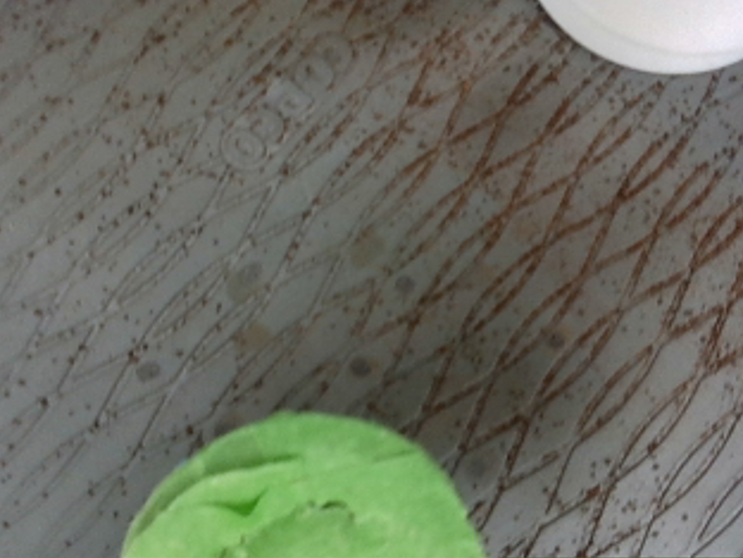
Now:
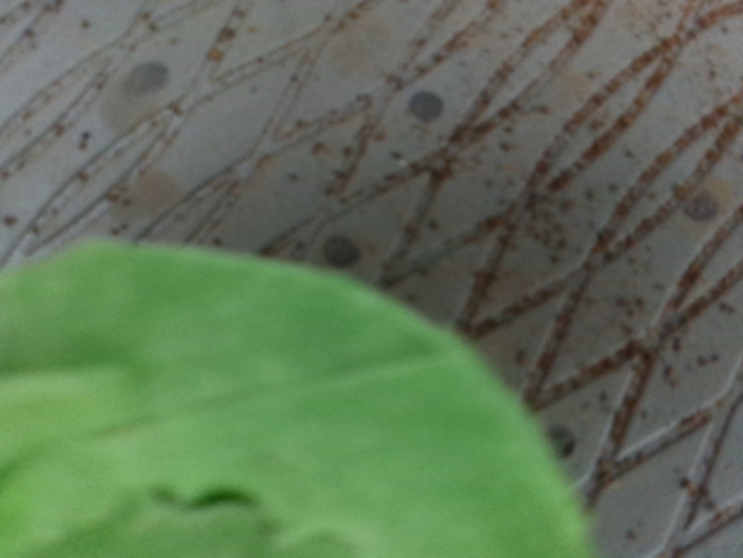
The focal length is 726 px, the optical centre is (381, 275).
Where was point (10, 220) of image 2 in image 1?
[180, 353]
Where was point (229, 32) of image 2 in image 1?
[296, 244]
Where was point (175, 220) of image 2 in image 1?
[269, 351]
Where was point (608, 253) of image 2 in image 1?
[504, 366]
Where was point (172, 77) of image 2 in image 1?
[265, 271]
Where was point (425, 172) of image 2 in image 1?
[405, 322]
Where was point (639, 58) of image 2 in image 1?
[522, 256]
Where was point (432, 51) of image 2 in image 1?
[408, 253]
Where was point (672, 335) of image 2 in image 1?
[539, 410]
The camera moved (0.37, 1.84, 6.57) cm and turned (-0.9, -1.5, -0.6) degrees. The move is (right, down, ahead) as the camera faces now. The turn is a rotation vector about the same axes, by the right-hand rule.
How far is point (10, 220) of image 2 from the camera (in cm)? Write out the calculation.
Same point in image 1: (180, 353)
Lens distortion: small
Without the rotation = (180, 353) rotated by (0.9, 1.5, 0.6) degrees = (200, 339)
Disparity in x = 200 − 10 = 190 px
Pixels from centre = 200 − 381 = -181 px
Depth = (focal length × move right − pixels from centre × move ahead) ÷ disparity = (726 × 0.37 − (-181) × 6.57) ÷ 190 = (268.62 − (-1189.17)) ÷ 190 = 1457.79 ÷ 190 = 7.7 cm
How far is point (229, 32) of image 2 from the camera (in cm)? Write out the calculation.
Same point in image 1: (296, 244)
Lens distortion: small
Without the rotation = (296, 244) rotated by (0.9, 1.5, 0.6) degrees = (316, 232)
Disparity in y = 232 − 32 = 200 px
Pixels from centre = 232 − 275 = -43 px
Depth = (focal length × move down − pixels from centre × move ahead) ÷ disparity = (726 × 1.84 − (-43) × 6.57) ÷ 200 = (1335.84 − (-282.51)) ÷ 200 = 1618.35 ÷ 200 = 8.1 cm
